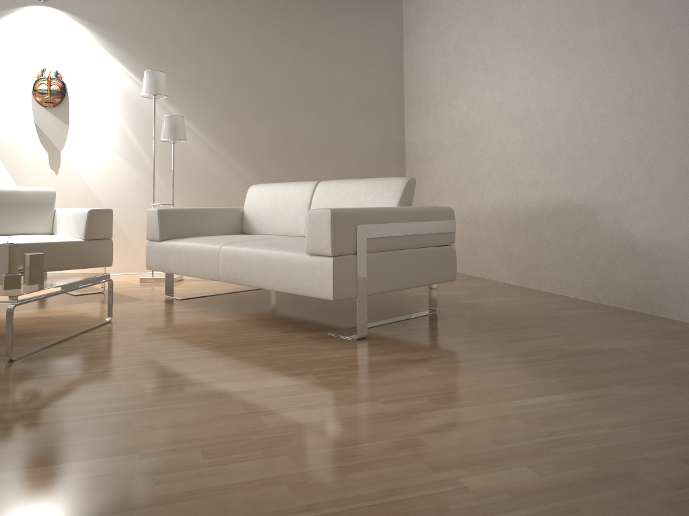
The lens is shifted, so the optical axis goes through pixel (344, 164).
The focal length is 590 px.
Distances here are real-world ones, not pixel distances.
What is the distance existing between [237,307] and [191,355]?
1.07 metres

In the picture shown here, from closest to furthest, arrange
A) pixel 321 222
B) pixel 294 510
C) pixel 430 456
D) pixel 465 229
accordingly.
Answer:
pixel 294 510 < pixel 430 456 < pixel 321 222 < pixel 465 229

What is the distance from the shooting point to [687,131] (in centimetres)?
290

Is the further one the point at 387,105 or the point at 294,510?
the point at 387,105

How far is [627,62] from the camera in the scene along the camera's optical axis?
3262mm

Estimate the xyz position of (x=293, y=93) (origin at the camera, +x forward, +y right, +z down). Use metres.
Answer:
(5.66, -0.49, -0.68)

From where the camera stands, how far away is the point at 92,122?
506 centimetres

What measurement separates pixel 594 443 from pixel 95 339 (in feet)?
6.91

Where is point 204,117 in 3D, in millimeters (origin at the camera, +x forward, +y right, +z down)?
(5369, -1278, -425)

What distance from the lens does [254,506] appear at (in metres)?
1.18

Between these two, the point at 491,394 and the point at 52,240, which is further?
the point at 52,240

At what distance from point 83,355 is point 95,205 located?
289cm

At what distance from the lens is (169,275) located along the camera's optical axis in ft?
12.7

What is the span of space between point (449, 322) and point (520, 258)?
1429 millimetres

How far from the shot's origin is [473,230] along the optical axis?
4.76 meters

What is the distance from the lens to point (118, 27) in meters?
5.18

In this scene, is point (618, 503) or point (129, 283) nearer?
point (618, 503)

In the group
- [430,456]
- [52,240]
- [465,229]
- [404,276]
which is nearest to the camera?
[430,456]

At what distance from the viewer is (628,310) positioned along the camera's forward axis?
10.6 ft

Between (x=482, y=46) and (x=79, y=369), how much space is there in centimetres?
365

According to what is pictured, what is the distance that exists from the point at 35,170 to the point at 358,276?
11.5 ft

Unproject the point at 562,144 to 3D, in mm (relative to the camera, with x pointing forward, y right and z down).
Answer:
(3757, 1392, -122)

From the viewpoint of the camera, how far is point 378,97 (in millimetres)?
5944
